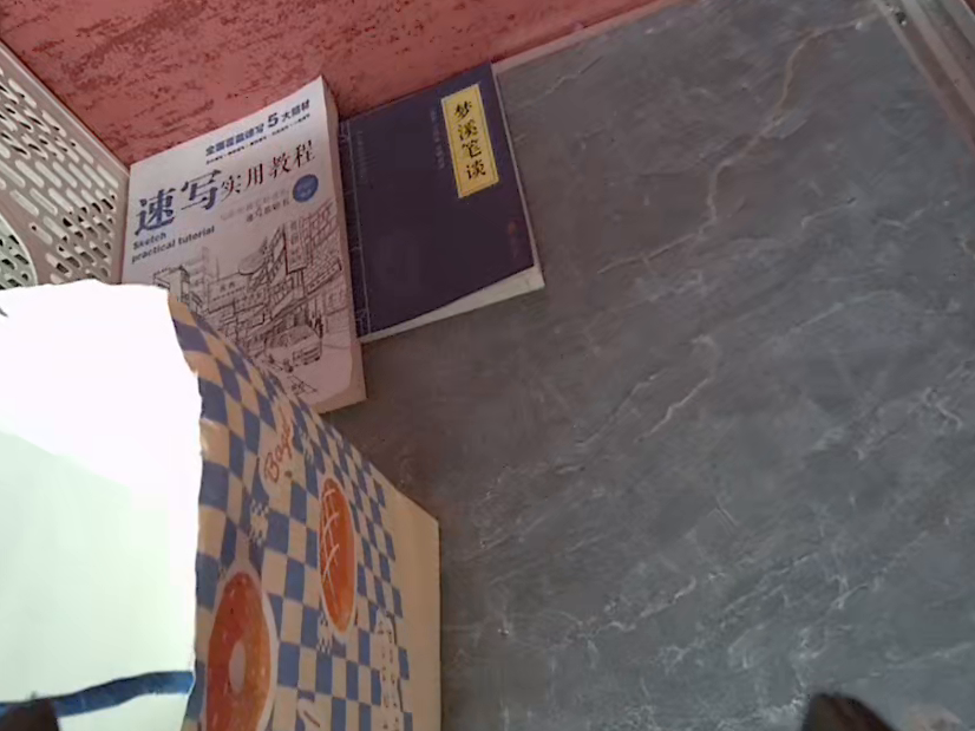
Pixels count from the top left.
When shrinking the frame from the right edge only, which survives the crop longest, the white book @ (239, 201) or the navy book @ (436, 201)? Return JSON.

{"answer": "the white book"}

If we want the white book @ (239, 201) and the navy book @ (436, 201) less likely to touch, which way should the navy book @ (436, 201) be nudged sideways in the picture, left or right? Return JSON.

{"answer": "right"}

